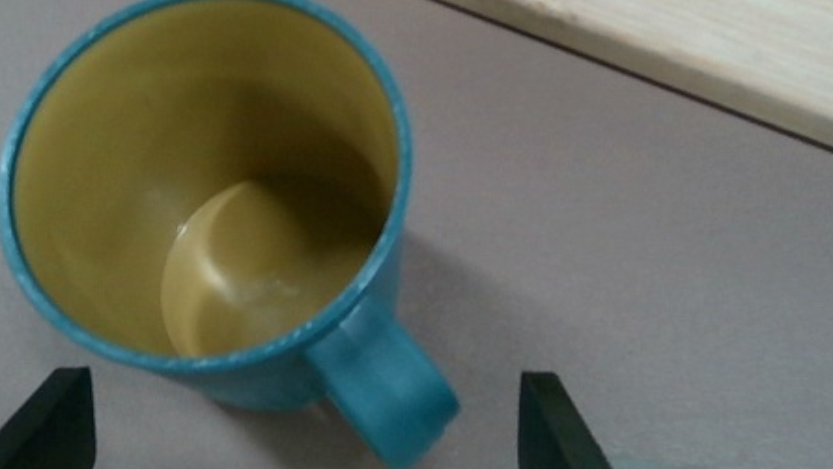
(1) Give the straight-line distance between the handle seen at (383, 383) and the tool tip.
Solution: It's 4 cm.
